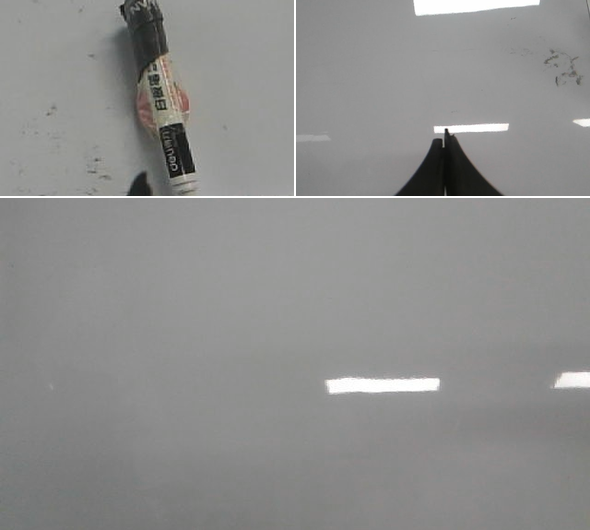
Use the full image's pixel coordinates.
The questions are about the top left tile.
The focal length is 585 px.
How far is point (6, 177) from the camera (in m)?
0.338
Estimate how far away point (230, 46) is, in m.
0.351
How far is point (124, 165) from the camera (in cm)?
33.7
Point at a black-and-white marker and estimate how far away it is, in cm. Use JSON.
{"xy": [160, 105], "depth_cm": 31.7}
